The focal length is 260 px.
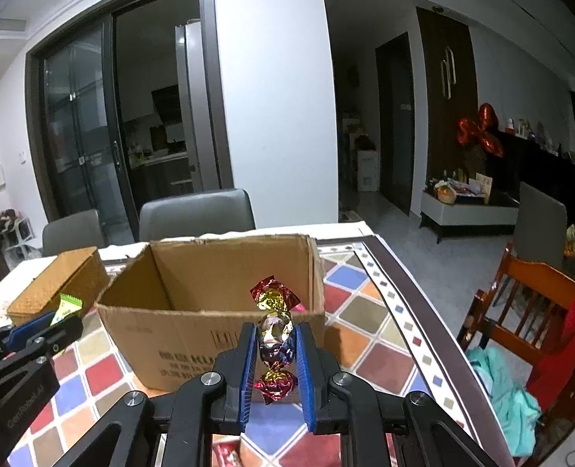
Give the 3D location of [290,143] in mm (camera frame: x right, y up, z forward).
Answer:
(17, 493, 1344)

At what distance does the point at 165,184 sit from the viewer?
3255 mm

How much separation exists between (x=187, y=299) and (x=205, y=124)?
1.30 meters

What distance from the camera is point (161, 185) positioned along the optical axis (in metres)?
3.26

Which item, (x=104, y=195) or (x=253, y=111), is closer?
(x=253, y=111)

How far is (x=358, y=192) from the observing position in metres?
3.52

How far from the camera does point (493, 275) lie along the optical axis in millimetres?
1562

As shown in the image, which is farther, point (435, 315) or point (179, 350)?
point (435, 315)

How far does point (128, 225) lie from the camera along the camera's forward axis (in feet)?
5.22

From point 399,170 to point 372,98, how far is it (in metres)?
1.17

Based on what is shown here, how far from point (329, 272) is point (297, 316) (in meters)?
0.32

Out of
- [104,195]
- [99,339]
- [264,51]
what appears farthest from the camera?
[104,195]

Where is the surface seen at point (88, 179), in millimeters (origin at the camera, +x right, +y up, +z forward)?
(-1401, 434, 1404)

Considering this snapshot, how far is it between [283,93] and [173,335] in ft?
4.35

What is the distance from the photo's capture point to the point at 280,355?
10.0cm

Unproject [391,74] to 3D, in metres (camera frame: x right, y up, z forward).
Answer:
(1.286, 1.986, 2.542)

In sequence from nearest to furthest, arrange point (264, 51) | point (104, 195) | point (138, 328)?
point (138, 328)
point (264, 51)
point (104, 195)

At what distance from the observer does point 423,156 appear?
2222 mm

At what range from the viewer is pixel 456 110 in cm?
186.4

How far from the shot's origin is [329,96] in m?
1.24

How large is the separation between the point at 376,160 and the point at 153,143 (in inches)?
127.74

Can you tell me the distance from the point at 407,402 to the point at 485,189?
271.8 cm

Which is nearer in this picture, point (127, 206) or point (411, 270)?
point (127, 206)
